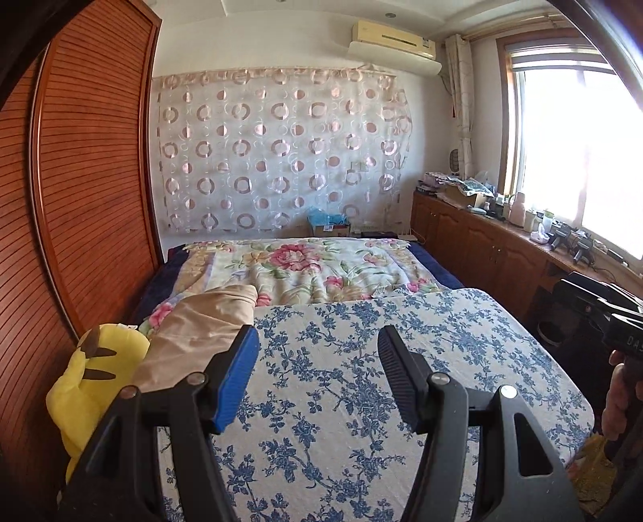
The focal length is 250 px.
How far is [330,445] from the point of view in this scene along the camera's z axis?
0.229 meters

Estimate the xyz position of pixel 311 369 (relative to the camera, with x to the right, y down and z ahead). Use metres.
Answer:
(-0.012, 0.148, 0.337)

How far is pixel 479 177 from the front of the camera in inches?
67.99

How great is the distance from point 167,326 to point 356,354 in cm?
31.6

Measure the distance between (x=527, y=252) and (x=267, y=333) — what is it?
1.445 m

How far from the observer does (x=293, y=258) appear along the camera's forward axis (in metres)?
1.275

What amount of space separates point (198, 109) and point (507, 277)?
2561mm

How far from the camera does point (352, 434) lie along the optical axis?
0.795 feet

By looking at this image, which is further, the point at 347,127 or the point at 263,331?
the point at 347,127

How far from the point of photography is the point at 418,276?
116.4 centimetres

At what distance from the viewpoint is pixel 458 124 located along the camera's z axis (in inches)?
67.14

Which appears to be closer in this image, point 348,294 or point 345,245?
point 348,294

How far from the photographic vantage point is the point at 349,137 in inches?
74.21

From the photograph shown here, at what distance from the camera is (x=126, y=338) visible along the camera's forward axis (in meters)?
0.429

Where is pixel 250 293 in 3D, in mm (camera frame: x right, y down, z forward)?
(-124, 47, 430)

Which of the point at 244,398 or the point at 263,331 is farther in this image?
the point at 263,331

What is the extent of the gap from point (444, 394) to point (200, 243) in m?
1.465
